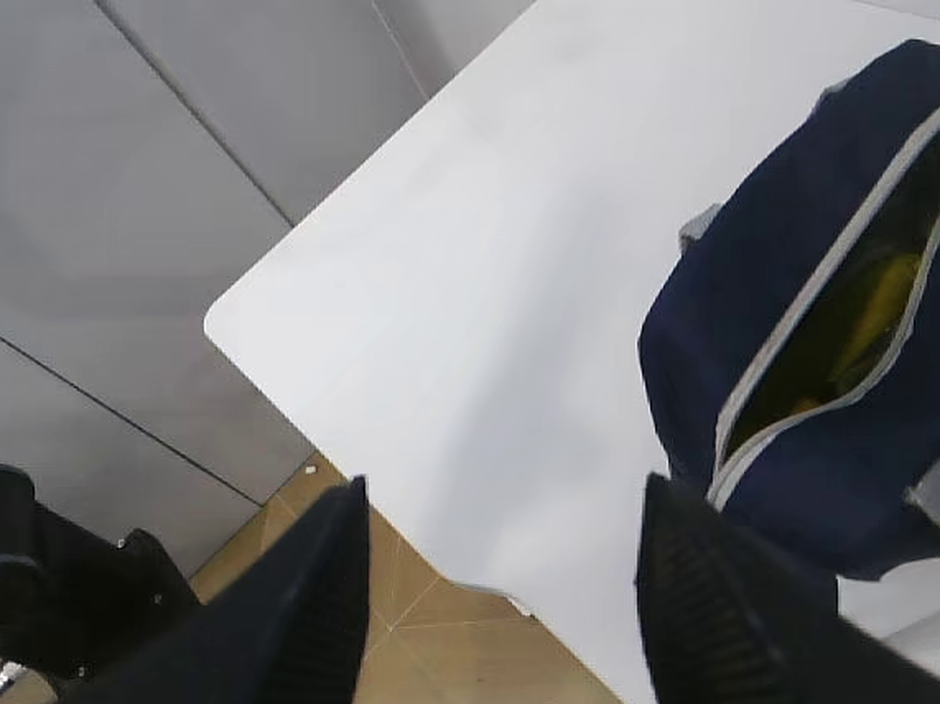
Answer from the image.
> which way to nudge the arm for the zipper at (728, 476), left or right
right
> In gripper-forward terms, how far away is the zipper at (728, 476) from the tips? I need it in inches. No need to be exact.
7
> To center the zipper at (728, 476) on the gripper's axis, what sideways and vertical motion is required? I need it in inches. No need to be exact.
right 4 / down 4
